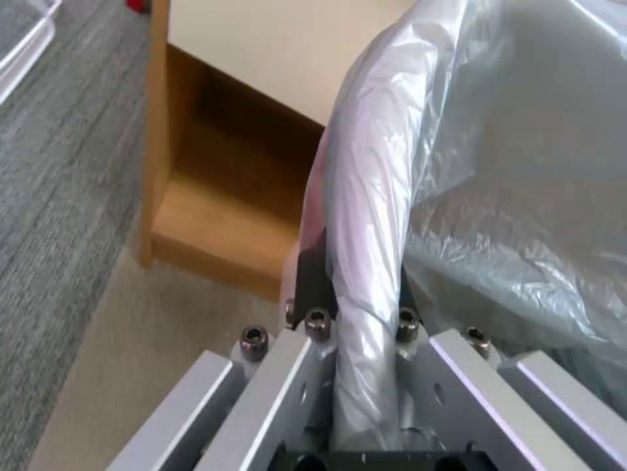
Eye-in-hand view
Could you tell me how far apart point <203, 245> and point <73, 309> really are? Use a full sentence.
In the real scene, point <203, 245> and point <73, 309> are separated by 166 millimetres, point to point.
Identify whichever of point <73, 309> and point <471, 132> lies farther from the camera. Use a full sentence.
When point <73, 309> and point <471, 132> are compared by camera distance, the farther is point <73, 309>.
I need the actual distance from point <82, 426> to point <27, 340>, not the on-screen one. Tell me briefly.
Straight-line distance, point <82, 426> to point <27, 340>: 101 millimetres.
What depth would a depth sensor at the camera report for point <203, 245>? Use a full sentence.
Point <203, 245> lies at roughly 438 millimetres from the camera.
